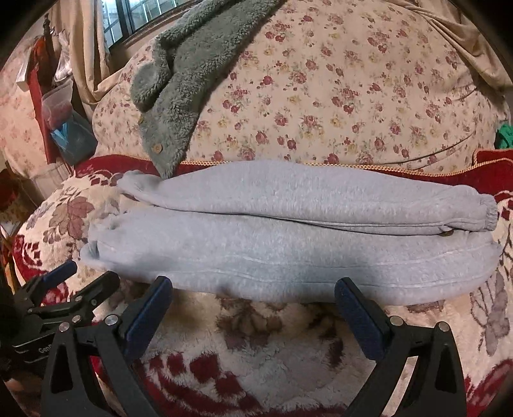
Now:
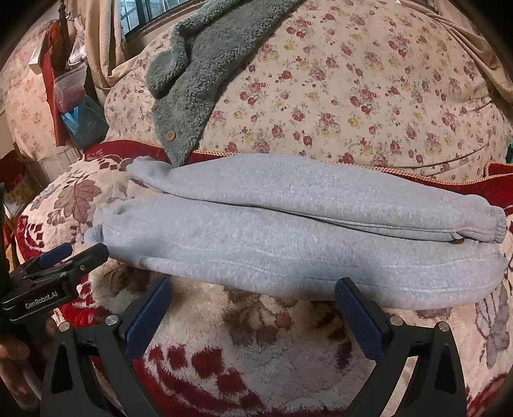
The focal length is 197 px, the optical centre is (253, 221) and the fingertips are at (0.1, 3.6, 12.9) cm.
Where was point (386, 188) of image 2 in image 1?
[372, 186]
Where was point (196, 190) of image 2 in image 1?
[184, 201]
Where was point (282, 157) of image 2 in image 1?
[268, 162]
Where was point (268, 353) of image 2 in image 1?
[262, 356]
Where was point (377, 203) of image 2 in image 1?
[362, 202]
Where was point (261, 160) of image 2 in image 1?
[246, 167]
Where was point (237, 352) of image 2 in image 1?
[232, 356]
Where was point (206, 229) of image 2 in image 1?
[195, 240]
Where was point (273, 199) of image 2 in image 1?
[259, 205]
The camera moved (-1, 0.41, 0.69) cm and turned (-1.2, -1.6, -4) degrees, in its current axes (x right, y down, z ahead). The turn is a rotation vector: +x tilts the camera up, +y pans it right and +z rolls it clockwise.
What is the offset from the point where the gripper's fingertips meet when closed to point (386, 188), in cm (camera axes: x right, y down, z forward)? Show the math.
In image 1: (372, 186)
Lens distortion: too large to triangulate
Depth ≈ 22.9 cm
Right of the camera ≈ 18.7 cm
Down from the camera ≈ -4.6 cm
From the fingertips = (right, down, depth) − fingertips = (18.7, -4.6, 22.9) − (0.1, 3.6, 12.9) = (18.6, -8.2, 10.0) cm
Would closing now pinch that exact spot? no
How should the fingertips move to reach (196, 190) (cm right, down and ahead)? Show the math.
In image 1: (184, 201)
Lens distortion: small
Without the rotation = (184, 201) rotated by (1.2, 1.6, 4) degrees = (192, 192)
Parallax in x = 192 − 196 = -4 px, too small to triangulate
Depth ≈ 32.3 cm
Right of the camera ≈ -9.8 cm
Down from the camera ≈ -5.3 cm
From the fingertips = (right, down, depth) − fingertips = (-9.8, -5.3, 32.3) − (0.1, 3.6, 12.9) = (-9.9, -8.9, 19.4) cm
Would closing now pinch that exact spot? no
